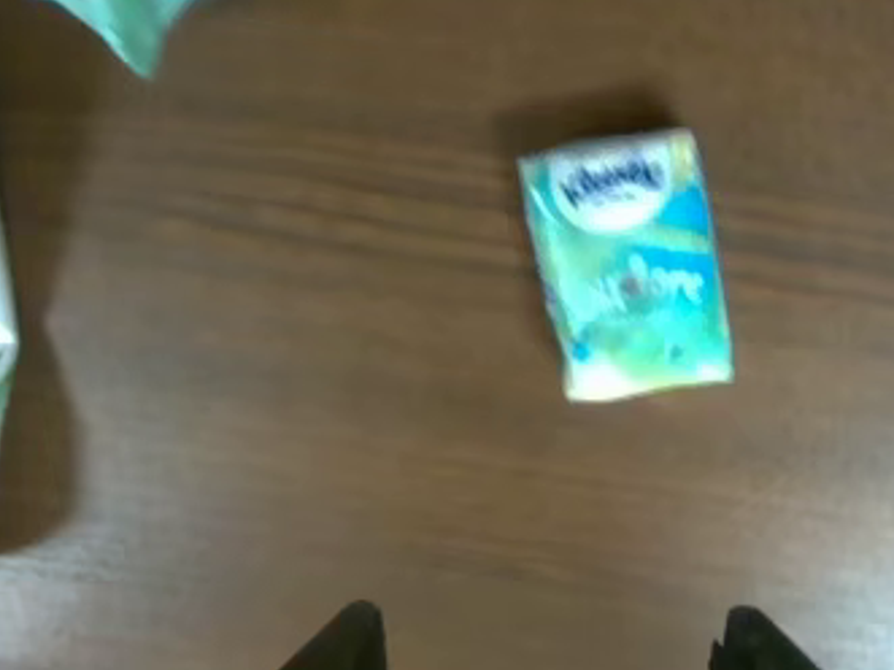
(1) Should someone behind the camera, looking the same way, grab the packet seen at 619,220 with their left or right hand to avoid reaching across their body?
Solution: Right
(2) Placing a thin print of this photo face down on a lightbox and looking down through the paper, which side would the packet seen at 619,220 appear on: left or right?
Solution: Left
